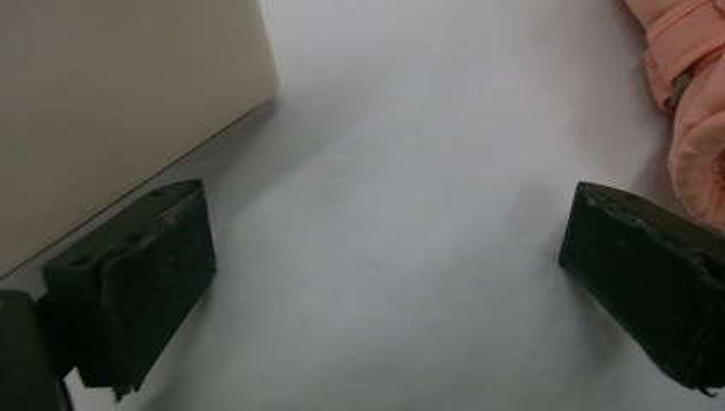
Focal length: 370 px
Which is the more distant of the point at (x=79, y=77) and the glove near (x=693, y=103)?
the glove near (x=693, y=103)
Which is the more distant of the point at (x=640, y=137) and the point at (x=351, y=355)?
the point at (x=640, y=137)
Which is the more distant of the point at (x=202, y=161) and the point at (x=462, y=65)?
the point at (x=462, y=65)
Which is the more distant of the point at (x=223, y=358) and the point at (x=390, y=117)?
the point at (x=390, y=117)
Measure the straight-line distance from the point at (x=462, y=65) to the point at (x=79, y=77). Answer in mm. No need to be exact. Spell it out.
one hundred seven millimetres
